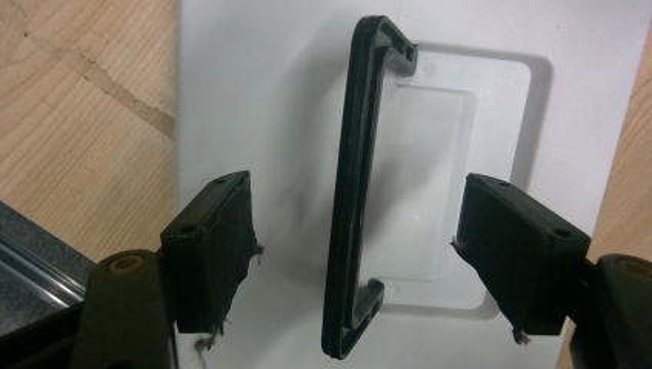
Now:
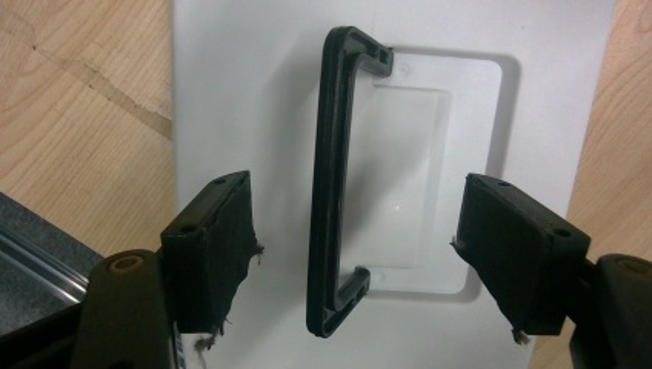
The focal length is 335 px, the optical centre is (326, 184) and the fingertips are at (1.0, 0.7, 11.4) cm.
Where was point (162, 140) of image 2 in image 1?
[162, 138]
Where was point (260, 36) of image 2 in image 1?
[275, 27]
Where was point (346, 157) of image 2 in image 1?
[371, 158]
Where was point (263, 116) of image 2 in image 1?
[275, 113]
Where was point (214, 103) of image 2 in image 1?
[221, 99]
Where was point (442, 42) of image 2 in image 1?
[469, 40]
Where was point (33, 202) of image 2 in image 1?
[18, 202]
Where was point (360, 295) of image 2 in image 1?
[375, 311]
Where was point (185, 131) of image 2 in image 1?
[188, 129]
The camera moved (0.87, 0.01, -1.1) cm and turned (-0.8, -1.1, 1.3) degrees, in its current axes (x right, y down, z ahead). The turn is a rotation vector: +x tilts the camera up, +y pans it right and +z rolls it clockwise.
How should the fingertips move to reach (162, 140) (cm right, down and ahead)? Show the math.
Match in image 1: (162, 138)
Lens distortion: small
With the camera's turn undone = (162, 138) rotated by (0.8, 1.1, -1.3) degrees = (169, 137)
Parallax in x = 169 - 162 = 7 px, too small to triangulate
Depth ≈ 17.2 cm
Right of the camera = (x - centre x) × depth / focal length = (162 - 326) × 17.2 / 335 = -8.4 cm
Down from the camera = (y - centre y) × depth / focal length = (140 - 184) × 17.2 / 335 = -2.3 cm
Offset = (right, down, depth) - fingertips = (-8.4, -2.3, 17.2) - (1.0, 0.7, 11.4) = (-9.4, -3.0, 5.8) cm
Is that point where the fingertips would close? no
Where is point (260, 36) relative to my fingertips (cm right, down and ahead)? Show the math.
Match in image 1: (275, 27)
Lens distortion: small
With the camera's turn undone = (275, 27) rotated by (0.8, 1.1, -1.3) degrees = (278, 23)
Parallax in x = 278 - 260 = 18 px
Pixels from centre = 278 - 326 = -48 px
Depth = (focal length × move right - pixels from centre × move ahead) / parallax = (335 × 0.87 - (-48) × (-1.1)) / 18 = (291.45 - 52.8) / 18 = 238.65 / 18 = 13.3 cm
Right of the camera = (x - centre x) × depth / focal length = (260 - 326) × 13.3 / 335 = -2.6 cm
Down from the camera = (y - centre y) × depth / focal length = (36 - 184) × 13.3 / 335 = -5.9 cm
Offset = (right, down, depth) - fingertips = (-2.6, -5.9, 13.3) - (1.0, 0.7, 11.4) = (-3.6, -6.6, 1.9) cm
Is that point where the fingertips would close? no
